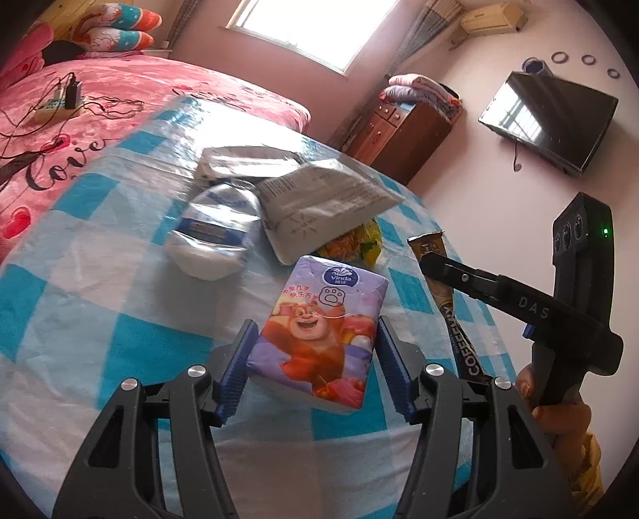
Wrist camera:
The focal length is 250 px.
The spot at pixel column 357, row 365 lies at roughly 3.8 inches from the camera.
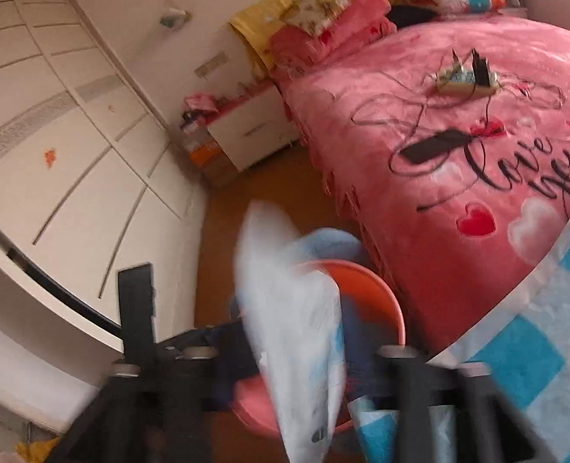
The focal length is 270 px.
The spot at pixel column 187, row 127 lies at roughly 63.5 inches from the camera.
